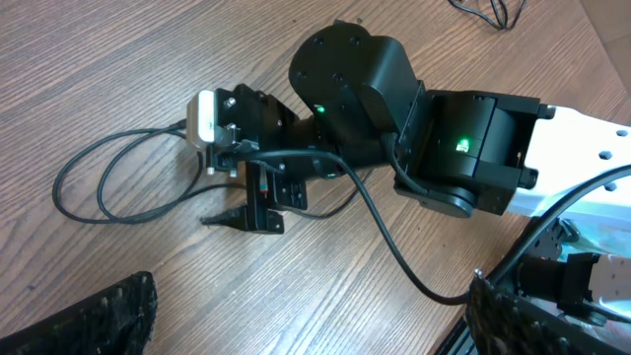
- the point at (166, 295) behind the point at (482, 148) (depth): 155mm
- foreground pick, the point at (476, 46) vs the point at (129, 323): the point at (129, 323)
- lens-to-point at (491, 244) distance: 537mm
- the point at (476, 46) → the point at (488, 228) length: 319mm
- deeper object, the point at (138, 76) vs the point at (488, 228): the point at (488, 228)
